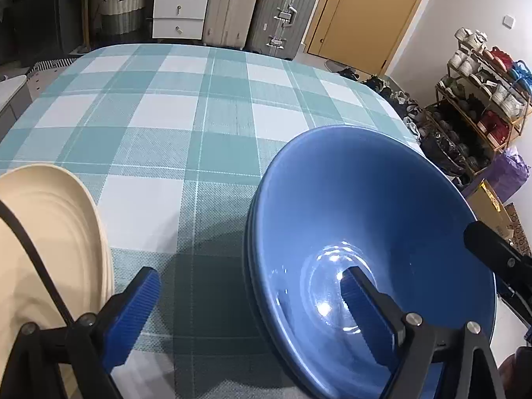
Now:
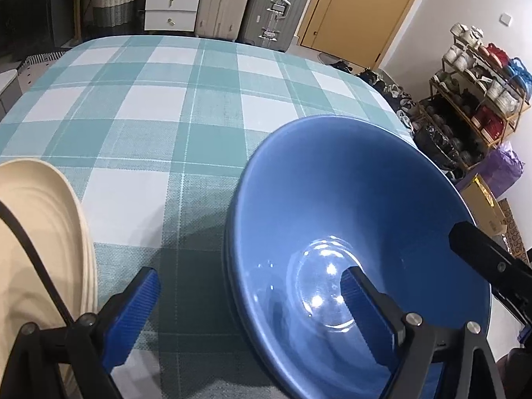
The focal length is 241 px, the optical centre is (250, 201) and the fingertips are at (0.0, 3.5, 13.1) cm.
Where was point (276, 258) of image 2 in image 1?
[291, 263]
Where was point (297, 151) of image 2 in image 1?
[312, 161]
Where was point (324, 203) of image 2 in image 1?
[336, 211]
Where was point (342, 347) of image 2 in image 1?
[361, 348]
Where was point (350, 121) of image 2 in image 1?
[360, 130]
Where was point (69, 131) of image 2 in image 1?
[82, 138]
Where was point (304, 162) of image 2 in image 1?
[318, 171]
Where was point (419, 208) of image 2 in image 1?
[427, 215]
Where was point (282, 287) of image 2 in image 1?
[296, 291]
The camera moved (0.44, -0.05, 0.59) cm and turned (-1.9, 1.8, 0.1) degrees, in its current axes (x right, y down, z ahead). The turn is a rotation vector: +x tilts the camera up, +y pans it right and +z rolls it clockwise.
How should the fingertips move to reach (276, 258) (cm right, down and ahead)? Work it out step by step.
Same point in image 1: (291, 263)
Lens distortion: small
Corrected for the turn = (291, 263) rotated by (1.9, -1.8, -0.1) degrees = (283, 254)
Shift in x = 283 - 276 = 7 px, too small to triangulate
Estimated depth ≈ 13.6 cm
Right of the camera = (x - centre x) * depth / focal length = (276 - 250) * 13.6 / 241 = 1.5 cm
Down from the camera = (y - centre y) * depth / focal length = (258 - 201) * 13.6 / 241 = 3.2 cm
From the fingertips = (right, down, depth) - fingertips = (1.5, 3.2, 13.6) - (0.0, 3.5, 13.1) = (1.5, -0.3, 0.5) cm
If I closed now, would that point be between the fingertips? maybe
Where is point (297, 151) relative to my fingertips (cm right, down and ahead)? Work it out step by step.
Same point in image 1: (312, 161)
Lens distortion: small
Corrected for the turn = (312, 161) rotated by (1.9, -1.8, -0.1) degrees = (304, 153)
Shift in x = 304 - 297 = 7 px, too small to triangulate
Estimated depth ≈ 12.8 cm
Right of the camera = (x - centre x) * depth / focal length = (297 - 250) * 12.8 / 241 = 2.5 cm
Down from the camera = (y - centre y) * depth / focal length = (151 - 201) * 12.8 / 241 = -2.7 cm
From the fingertips = (right, down, depth) - fingertips = (2.5, -2.7, 12.8) - (0.0, 3.5, 13.1) = (2.5, -6.2, -0.3) cm
If I closed now, would that point be between the fingertips? no
